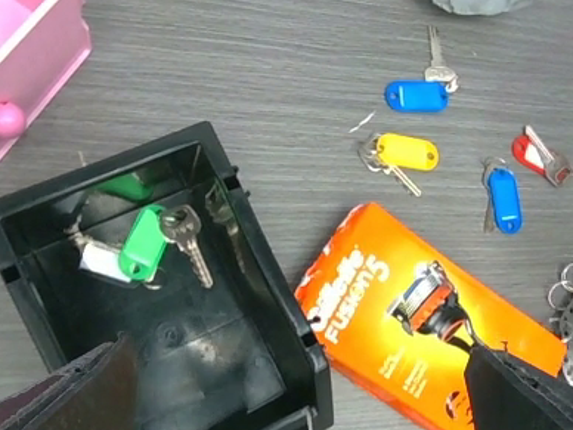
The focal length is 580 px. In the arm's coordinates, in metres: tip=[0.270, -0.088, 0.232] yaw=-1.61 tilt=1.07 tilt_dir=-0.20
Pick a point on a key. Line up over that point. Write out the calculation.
Key: at (179, 220)
Spot straight below the gripper: (211, 377)
Gap right in the image: about -0.023 m
Gap up in the image: about 0.093 m
Image right, in the arm's axes = (cos(yaw), sin(yaw)) = (cos(-1.61), sin(-1.61)) = (-0.039, -0.999)
Image up, in the arm's axes = (-sin(yaw), cos(yaw)) = (0.999, -0.039)
Move = gap right * image right + gap up * image up = -0.023 * (-0.039, -0.999) + 0.093 * (0.999, -0.039) = (0.094, 0.019) m
Goal = tip + move = (0.270, -0.088) + (0.094, 0.019) = (0.364, -0.069) m
Length of the move = sqrt(0.094^2 + 0.019^2) = 0.096 m
Lined up before moving (within 0.02 m)? 0.096 >= 0.02, so no
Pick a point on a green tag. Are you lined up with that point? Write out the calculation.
Green tag: at (143, 250)
Spot straight below the gripper: (211, 377)
Gap right in the image: about -0.043 m
Gap up in the image: about 0.073 m
Image right, in the arm's axes = (cos(yaw), sin(yaw)) = (cos(-1.61), sin(-1.61)) = (-0.039, -0.999)
Image up, in the arm's axes = (-sin(yaw), cos(yaw)) = (0.999, -0.039)
Move = gap right * image right + gap up * image up = -0.043 * (-0.039, -0.999) + 0.073 * (0.999, -0.039) = (0.075, 0.040) m
Goal = tip + move = (0.270, -0.088) + (0.075, 0.040) = (0.345, -0.048) m
Length of the move = sqrt(0.075^2 + 0.040^2) = 0.085 m
Lined up (within 0.02 m)? 0.085 >= 0.02, so no
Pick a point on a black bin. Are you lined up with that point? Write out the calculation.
Black bin: at (235, 389)
Spot straight below the gripper: (211, 377)
Gap right in the image: about 0.014 m
Gap up in the image: about -0.006 m
Image right, in the arm's axes = (cos(yaw), sin(yaw)) = (cos(-1.61), sin(-1.61)) = (-0.039, -0.999)
Image up, in the arm's axes = (-sin(yaw), cos(yaw)) = (0.999, -0.039)
Move = gap right * image right + gap up * image up = 0.014 * (-0.039, -0.999) + (-0.006) * (0.999, -0.039) = (-0.007, -0.014) m
Goal = tip + move = (0.270, -0.088) + (-0.007, -0.014) = (0.263, -0.102) m
Length of the move = sqrt((-0.007)^2 + (-0.014)^2) = 0.016 m
Lined up (within 0.02 m)? 0.016 < 0.02, so yes
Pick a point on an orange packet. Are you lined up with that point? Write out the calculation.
Orange packet: at (359, 294)
Spot straight below the gripper: (211, 377)
Gap right in the image: about 0.088 m
Gap up in the image: about 0.051 m
Image right, in the arm's axes = (cos(yaw), sin(yaw)) = (cos(-1.61), sin(-1.61)) = (-0.039, -0.999)
Image up, in the arm's axes = (-sin(yaw), cos(yaw)) = (0.999, -0.039)
Move = gap right * image right + gap up * image up = 0.088 * (-0.039, -0.999) + 0.051 * (0.999, -0.039) = (0.048, -0.090) m
Goal = tip + move = (0.270, -0.088) + (0.048, -0.090) = (0.318, -0.178) m
Length of the move = sqrt(0.048^2 + (-0.090)^2) = 0.102 m
Lined up (within 0.02 m)? 0.102 >= 0.02, so no
